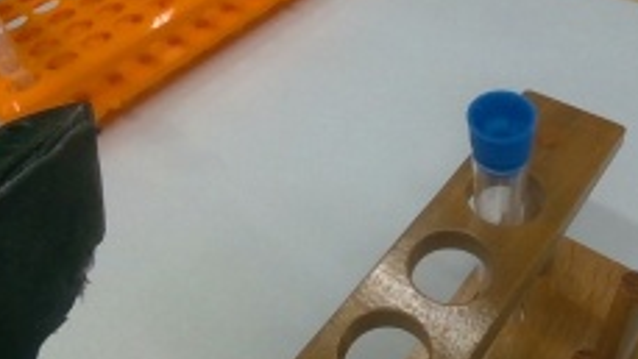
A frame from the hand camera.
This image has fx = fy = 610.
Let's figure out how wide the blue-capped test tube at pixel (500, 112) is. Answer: 13 millimetres
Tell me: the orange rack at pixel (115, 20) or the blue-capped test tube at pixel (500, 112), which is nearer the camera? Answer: the blue-capped test tube
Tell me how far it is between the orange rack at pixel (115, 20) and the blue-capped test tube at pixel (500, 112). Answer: 274 millimetres
